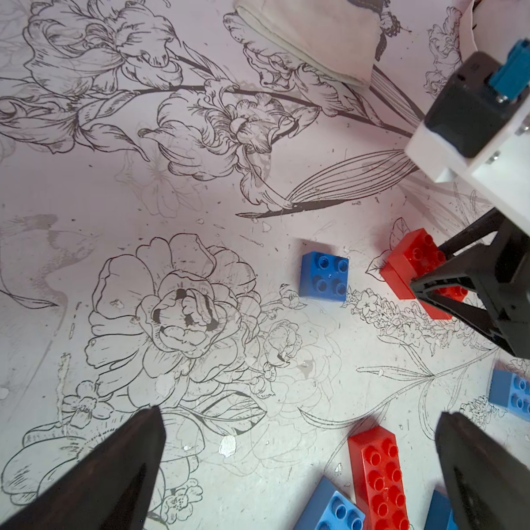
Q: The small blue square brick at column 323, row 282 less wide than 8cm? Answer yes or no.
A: Yes
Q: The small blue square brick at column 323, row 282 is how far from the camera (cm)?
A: 21.6cm
